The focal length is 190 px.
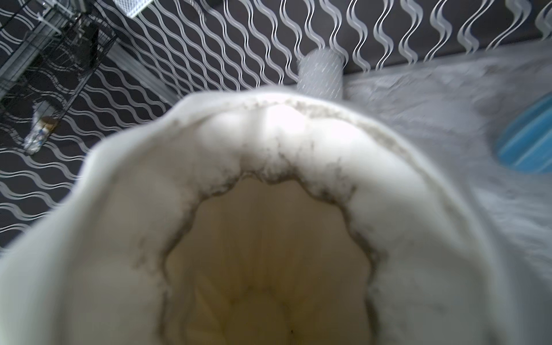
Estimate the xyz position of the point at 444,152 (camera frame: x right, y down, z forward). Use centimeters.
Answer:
(26.0, -2.3, 28.4)

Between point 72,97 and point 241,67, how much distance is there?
488 mm

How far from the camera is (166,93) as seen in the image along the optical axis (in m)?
0.765

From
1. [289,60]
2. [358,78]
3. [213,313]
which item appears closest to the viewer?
[213,313]

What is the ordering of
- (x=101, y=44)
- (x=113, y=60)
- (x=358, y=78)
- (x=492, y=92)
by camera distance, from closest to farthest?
1. (x=492, y=92)
2. (x=358, y=78)
3. (x=101, y=44)
4. (x=113, y=60)

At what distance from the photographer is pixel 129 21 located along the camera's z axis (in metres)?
0.540

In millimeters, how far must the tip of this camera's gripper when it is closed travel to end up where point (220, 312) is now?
57

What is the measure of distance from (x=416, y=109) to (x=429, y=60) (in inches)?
4.39

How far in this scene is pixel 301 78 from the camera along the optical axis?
39.5cm

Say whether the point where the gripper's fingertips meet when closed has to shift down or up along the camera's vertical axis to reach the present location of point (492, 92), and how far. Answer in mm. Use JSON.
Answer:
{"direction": "up", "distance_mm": 157}

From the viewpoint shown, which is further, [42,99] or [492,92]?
[42,99]

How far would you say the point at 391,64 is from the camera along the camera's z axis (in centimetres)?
40.2

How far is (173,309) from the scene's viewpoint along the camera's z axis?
70mm

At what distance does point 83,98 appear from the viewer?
59.1 cm

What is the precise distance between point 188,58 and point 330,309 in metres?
0.688

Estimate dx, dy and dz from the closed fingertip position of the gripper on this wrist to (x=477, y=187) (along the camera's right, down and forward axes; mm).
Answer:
(273, -29, 158)

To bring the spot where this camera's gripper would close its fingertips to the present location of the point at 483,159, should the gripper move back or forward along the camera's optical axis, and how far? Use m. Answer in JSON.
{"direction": "forward", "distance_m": 0.165}

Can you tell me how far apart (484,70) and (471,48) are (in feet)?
0.197

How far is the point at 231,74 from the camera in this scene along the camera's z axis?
1.914 ft

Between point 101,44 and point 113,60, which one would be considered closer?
point 101,44

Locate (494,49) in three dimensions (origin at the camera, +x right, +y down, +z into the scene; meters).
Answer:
(0.368, -0.181, 0.313)

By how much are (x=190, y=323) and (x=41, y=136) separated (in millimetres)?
617

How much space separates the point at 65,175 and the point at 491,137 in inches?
37.98

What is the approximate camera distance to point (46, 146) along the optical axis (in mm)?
539

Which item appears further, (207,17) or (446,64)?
(207,17)

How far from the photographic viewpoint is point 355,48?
15.82 inches

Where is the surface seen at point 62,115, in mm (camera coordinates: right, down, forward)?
(-512, -125, 481)
